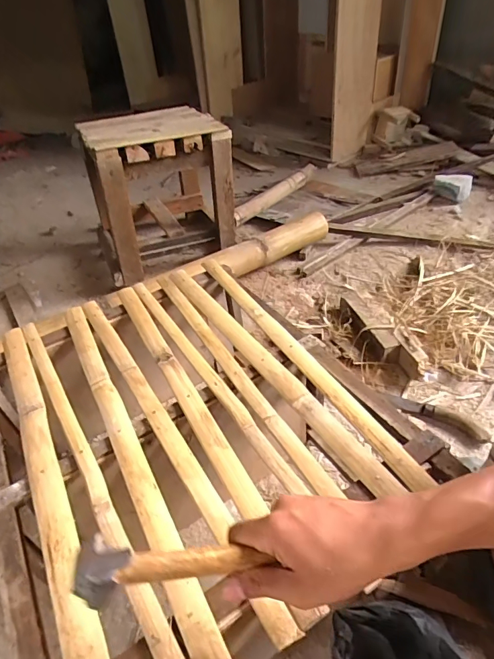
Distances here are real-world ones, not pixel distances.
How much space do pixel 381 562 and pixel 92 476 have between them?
1.293 ft

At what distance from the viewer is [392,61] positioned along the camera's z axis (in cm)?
197.9

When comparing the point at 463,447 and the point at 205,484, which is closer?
the point at 205,484

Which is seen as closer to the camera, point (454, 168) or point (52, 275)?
point (52, 275)

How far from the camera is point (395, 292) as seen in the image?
122.3cm

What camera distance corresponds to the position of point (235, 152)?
2.028 metres

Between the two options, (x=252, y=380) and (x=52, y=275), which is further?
(x=52, y=275)

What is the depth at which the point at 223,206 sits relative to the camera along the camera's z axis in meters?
1.265

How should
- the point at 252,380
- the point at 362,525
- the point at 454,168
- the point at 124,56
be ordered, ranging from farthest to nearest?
the point at 124,56 > the point at 454,168 > the point at 252,380 > the point at 362,525

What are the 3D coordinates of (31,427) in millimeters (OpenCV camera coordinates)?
(-316, 143, 621)

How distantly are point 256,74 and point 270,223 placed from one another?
1252mm

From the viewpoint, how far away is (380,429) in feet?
1.885

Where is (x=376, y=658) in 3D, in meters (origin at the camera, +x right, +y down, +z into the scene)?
(0.171, 0.437, 0.562)

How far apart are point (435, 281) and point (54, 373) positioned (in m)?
1.013

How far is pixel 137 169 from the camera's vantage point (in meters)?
1.124

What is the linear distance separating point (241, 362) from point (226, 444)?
0.158 metres

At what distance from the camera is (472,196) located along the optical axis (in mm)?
1602

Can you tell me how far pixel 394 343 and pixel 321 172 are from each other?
1.141m

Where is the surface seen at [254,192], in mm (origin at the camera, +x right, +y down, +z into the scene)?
(31, -553, 1716)

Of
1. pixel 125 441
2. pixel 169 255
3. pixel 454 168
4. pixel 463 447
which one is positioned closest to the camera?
pixel 125 441

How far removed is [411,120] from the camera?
1.980 metres

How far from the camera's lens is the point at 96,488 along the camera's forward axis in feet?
1.777

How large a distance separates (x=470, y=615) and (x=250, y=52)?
246.4cm
